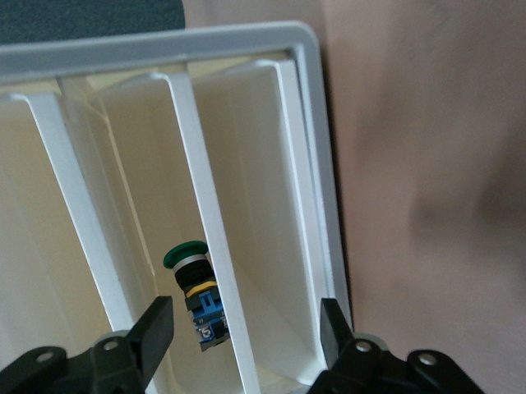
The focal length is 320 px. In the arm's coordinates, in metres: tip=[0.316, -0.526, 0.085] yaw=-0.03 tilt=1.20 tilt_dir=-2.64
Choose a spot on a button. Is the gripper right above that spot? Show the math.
Button: pixel (196, 290)
Where the gripper would land: (384, 265)
Error right in the picture ≈ -0.071 m
Error up in the picture ≈ -0.044 m
Picture right, in the arm's axes = (cos(yaw), sin(yaw)) = (cos(-0.03), sin(-0.03)) = (1.000, -0.030)
Picture up, in the arm's axes = (-sin(yaw), cos(yaw)) = (0.030, 1.000)
Move = error right * picture right + error up * picture up = -0.071 * (1.000, -0.030) + (-0.044) * (0.030, 1.000) = (-0.072, -0.042) m
Target = tip + move = (0.316, -0.526) + (-0.072, -0.042) = (0.244, -0.568) m
Length of the move = sqrt((-0.072)^2 + (-0.042)^2) = 0.083 m
Lined up (within 0.02 m)? 0.083 >= 0.02, so no
